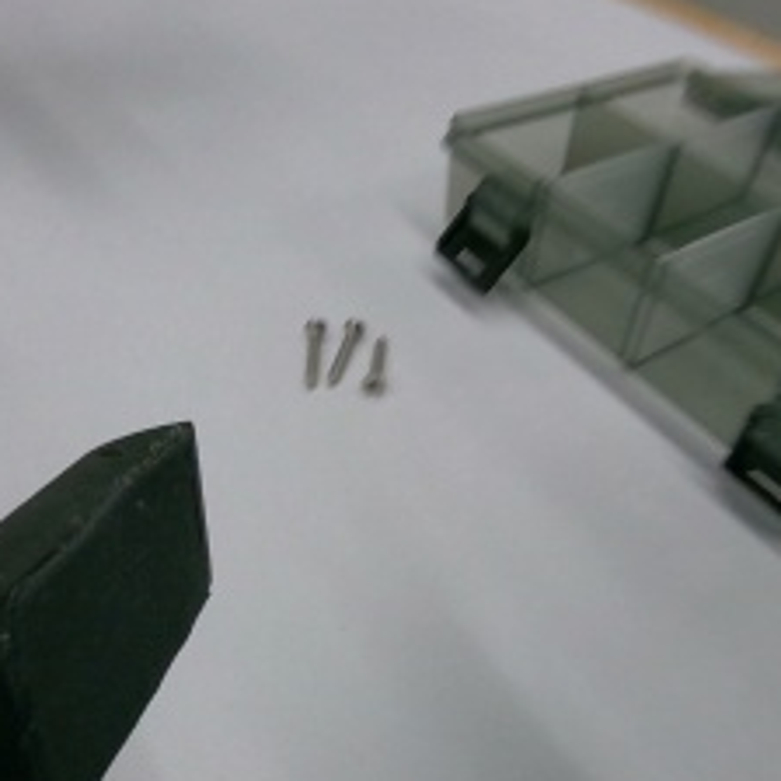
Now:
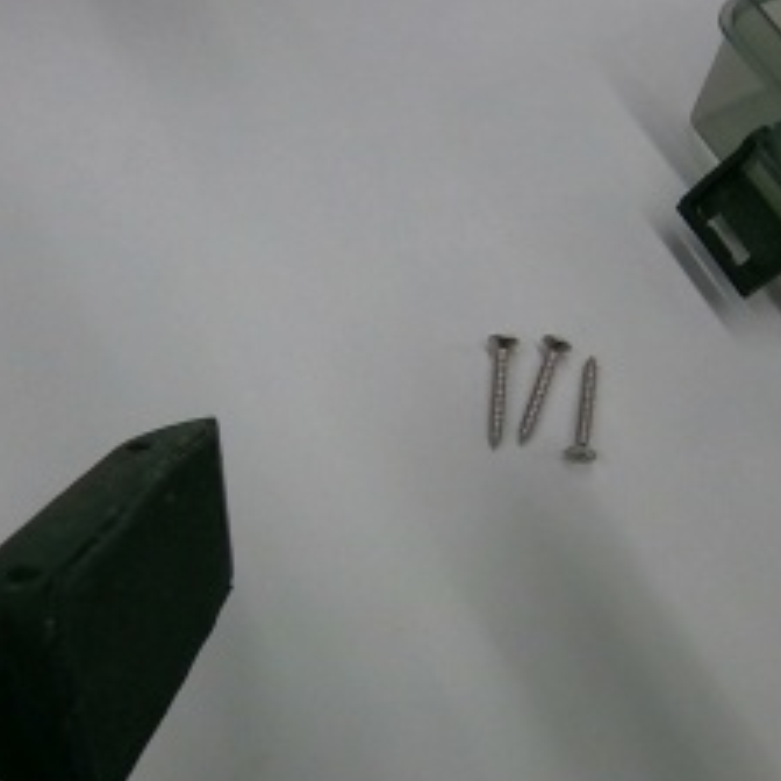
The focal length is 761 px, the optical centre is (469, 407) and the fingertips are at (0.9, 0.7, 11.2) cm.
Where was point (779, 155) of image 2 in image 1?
[486, 205]
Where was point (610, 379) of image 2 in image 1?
[396, 350]
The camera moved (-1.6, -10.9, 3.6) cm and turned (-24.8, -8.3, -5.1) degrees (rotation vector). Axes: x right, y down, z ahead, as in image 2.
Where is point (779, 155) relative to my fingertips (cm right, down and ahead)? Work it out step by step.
Same point in image 1: (486, 205)
Lens distortion: small
Corrected for the turn = (486, 205) rotated by (24.8, 8.3, 5.1) degrees = (659, -224)
Shift in y = -224 - 155 = -379 px
Pixels from centre = -224 - 407 = -631 px
Depth = (focal length * move down - pixels from centre * move ahead) / shift = (761 * (-10.9) - (-631) * 3.6) / (-379) = (-8294.9 - (-2271.6)) / (-379) = -6023.3 / (-379) = 15.9 cm
Right of the camera = (x - centre x) * depth / focal length = (779 - 469) * 15.9 / 761 = 6.5 cm
Down from the camera = (y - centre y) * depth / focal length = (155 - 407) * 15.9 / 761 = -5.3 cm
Offset = (right, down, depth) - fingertips = (6.5, -5.3, 15.9) - (0.9, 0.7, 11.2) = (5.6, -6.0, 4.7) cm
Would the fingertips close on that exact spot? no
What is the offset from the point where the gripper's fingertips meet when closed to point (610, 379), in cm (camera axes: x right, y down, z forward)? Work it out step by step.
Same point in image 1: (396, 350)
Lens distortion: small
Corrected for the turn = (396, 350) rotated by (24.8, 8.3, 5.1) degrees = (528, -18)
Shift in y = -18 - 379 = -397 px
Pixels from centre = -18 - 407 = -425 px
Depth = (focal length * move down - pixels from centre * move ahead) / shift = (761 * (-10.9) - (-425) * 3.6) / (-397) = (-8294.9 - (-1530)) / (-397) = -6764.9 / (-397) = 17.0 cm
Right of the camera = (x - centre x) * depth / focal length = (610 - 469) * 17.0 / 761 = 3.1 cm
Down from the camera = (y - centre y) * depth / focal length = (379 - 407) * 17.0 / 761 = -0.6 cm
Offset = (right, down, depth) - fingertips = (3.1, -0.6, 17.0) - (0.9, 0.7, 11.2) = (2.2, -1.3, 5.8) cm
Would the fingertips close on that exact spot? no
